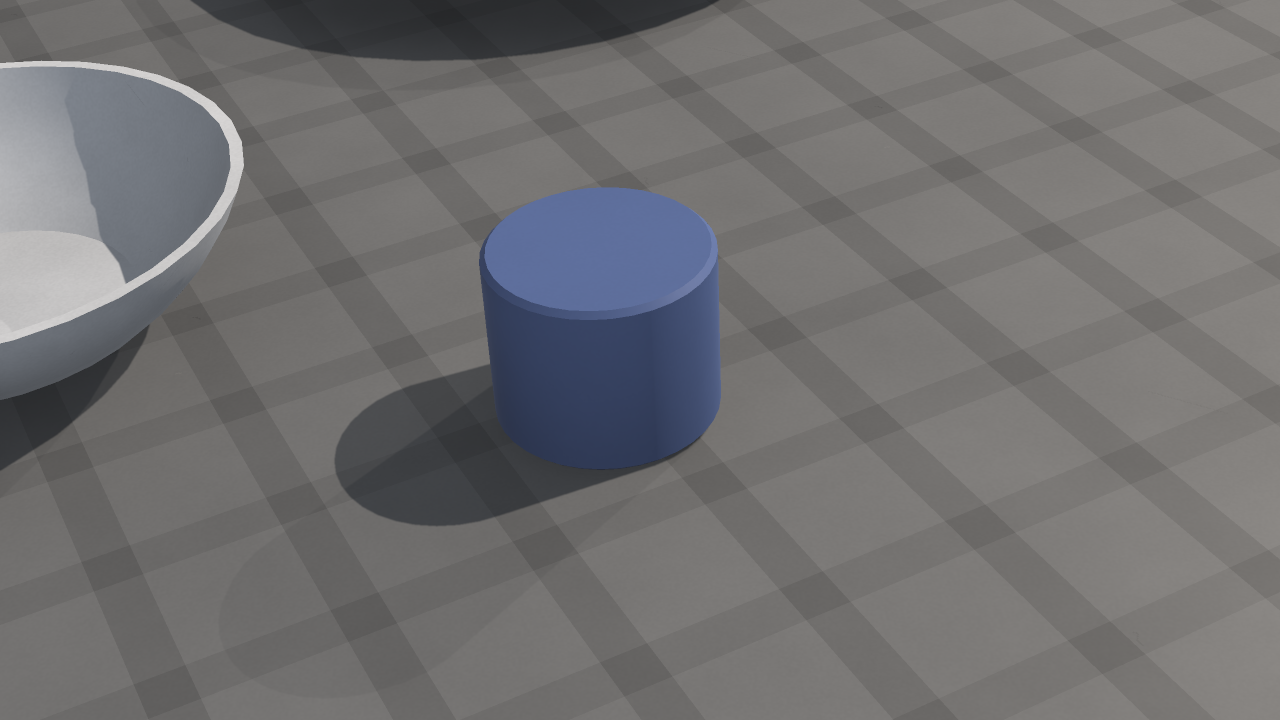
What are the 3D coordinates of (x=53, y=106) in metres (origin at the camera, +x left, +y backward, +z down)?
(0.148, -0.469, -0.064)

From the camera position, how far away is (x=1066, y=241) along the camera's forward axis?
44.9cm

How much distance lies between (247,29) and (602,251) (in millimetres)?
226

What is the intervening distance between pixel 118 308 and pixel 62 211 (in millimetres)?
93

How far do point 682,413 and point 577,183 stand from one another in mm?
115

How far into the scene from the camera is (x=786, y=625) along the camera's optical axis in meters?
0.348

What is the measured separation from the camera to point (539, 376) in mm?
375

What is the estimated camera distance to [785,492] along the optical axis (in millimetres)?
378

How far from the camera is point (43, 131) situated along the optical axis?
0.470 meters

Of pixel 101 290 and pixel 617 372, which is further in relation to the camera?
pixel 101 290

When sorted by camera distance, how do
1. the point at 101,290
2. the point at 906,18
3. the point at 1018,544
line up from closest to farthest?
the point at 1018,544 < the point at 101,290 < the point at 906,18

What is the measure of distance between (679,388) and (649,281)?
24mm

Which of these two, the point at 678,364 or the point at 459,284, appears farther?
the point at 459,284

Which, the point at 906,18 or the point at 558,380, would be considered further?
the point at 906,18

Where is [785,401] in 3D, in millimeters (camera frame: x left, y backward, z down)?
(-31, -403, 9)

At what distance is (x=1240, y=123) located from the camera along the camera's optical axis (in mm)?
491

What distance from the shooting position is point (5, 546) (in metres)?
0.375

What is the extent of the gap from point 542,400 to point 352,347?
67mm

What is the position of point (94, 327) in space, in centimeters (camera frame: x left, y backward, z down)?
(11.3, -38.4, -0.7)

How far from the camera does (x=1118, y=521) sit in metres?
0.367

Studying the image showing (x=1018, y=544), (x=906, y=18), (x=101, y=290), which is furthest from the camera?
(x=906, y=18)

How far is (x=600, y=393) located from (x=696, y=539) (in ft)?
0.115

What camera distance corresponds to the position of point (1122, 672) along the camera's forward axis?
1.097 feet
